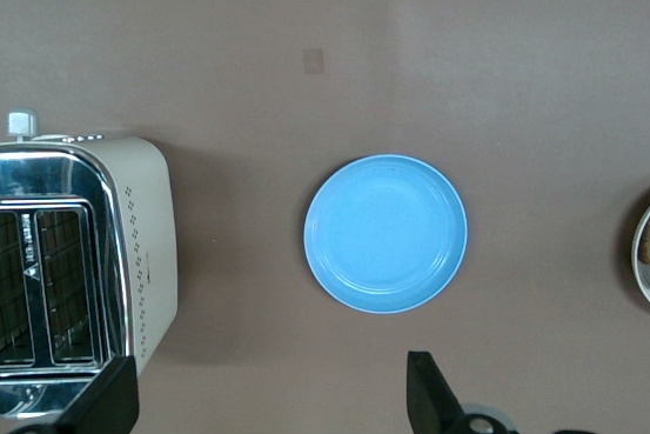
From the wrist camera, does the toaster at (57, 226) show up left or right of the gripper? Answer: Easy: left.
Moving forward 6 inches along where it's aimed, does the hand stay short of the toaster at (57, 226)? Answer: yes
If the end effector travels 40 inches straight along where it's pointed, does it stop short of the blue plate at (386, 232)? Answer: no
